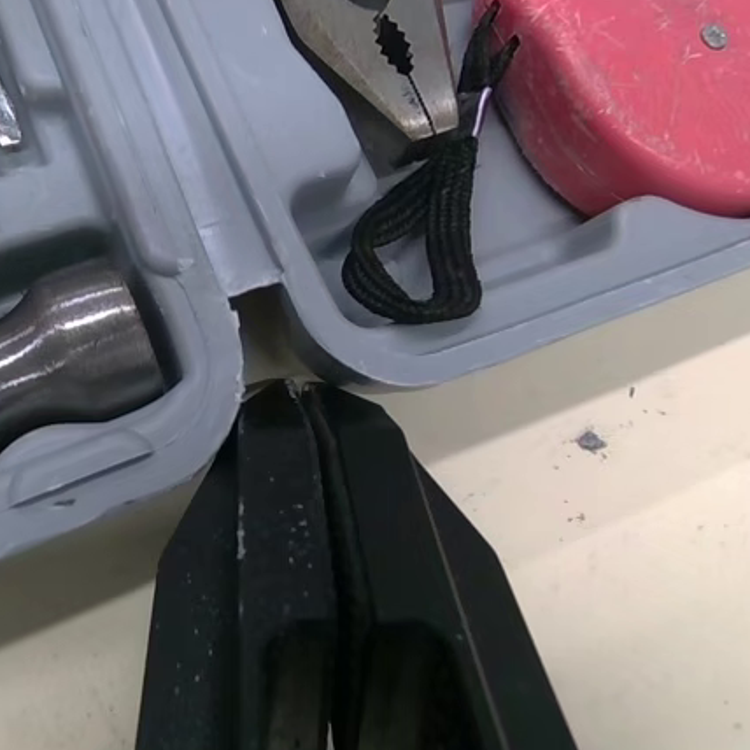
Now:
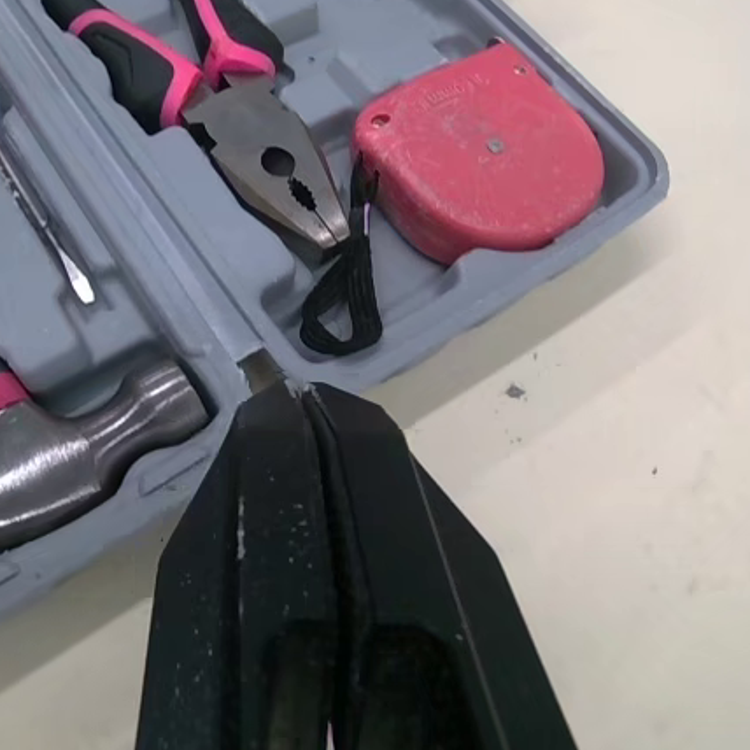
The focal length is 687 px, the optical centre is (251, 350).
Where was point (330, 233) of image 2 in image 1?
[426, 119]
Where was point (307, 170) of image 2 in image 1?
[409, 9]
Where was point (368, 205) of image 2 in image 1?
[488, 91]
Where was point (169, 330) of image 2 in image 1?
[126, 219]
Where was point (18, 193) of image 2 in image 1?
out of view
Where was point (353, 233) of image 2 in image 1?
[456, 129]
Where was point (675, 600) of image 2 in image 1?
out of view
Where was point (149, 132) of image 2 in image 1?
out of view
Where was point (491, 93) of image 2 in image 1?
out of view
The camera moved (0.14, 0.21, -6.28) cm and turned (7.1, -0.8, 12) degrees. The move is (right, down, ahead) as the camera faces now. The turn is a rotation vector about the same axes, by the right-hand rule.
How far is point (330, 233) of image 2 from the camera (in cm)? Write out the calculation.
Match in image 1: (426, 119)
Lens distortion: small
Corrected for the turn = (426, 119) rotated by (-7.1, 0.8, -12) degrees = (388, 178)
Disparity in x = 388 − 330 = 58 px
Pixels from centre = 388 − 251 = 137 px
Depth = (focal length × move right − pixels from centre × move ahead) / disparity = (687 × 0.14 − 137 × (-6.28)) / 58 = (96.18 − (-860.36)) / 58 = 956.54 / 58 = 16.5 cm
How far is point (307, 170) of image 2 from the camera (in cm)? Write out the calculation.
Match in image 1: (409, 9)
Lens distortion: small
Corrected for the turn = (409, 9) rotated by (-7.1, 0.8, -12) degrees = (348, 84)
Disparity in y = 84 − 170 = -86 px
Pixels from centre = 84 − 350 = -266 px
Depth = (focal length × move down − pixels from centre × move ahead) / disparity = (687 × 0.21 − (-266) × (-6.28)) / (-86) = (144.27 − 1670.48) / (-86) = -1526.21 / (-86) = 17.7 cm
